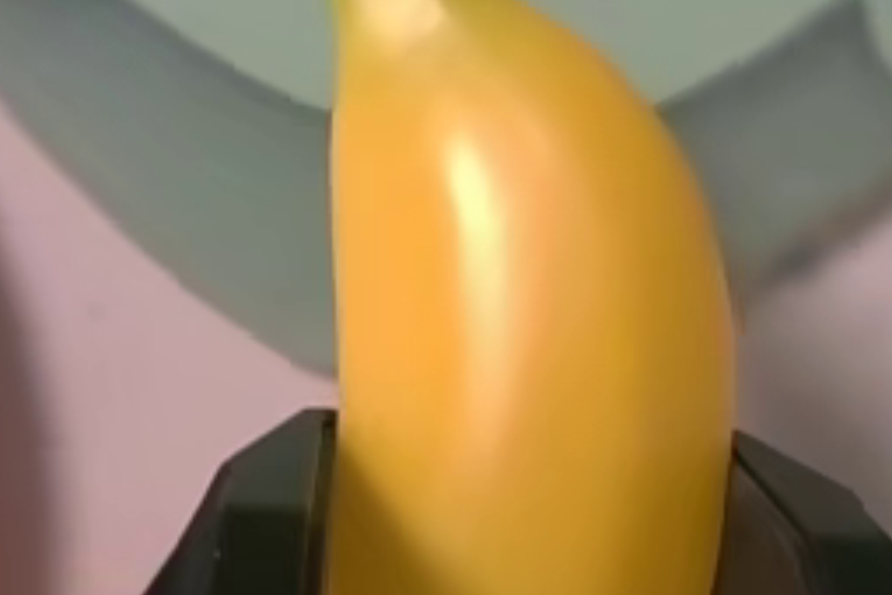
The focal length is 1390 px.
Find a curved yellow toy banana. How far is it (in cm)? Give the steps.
Location: (536, 337)
Endpoints: (342, 431), (730, 423)
Apparent span = √((730 - 342)² + (431 - 423)²) = 388 px
Physical span ≈ 3.3 cm
Depth = focal length · physical span / apparent span = 1390 · 3.3 / 388 = 11.8 cm
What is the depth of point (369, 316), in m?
0.118
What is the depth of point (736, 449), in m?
0.122
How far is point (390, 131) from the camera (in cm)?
11.5
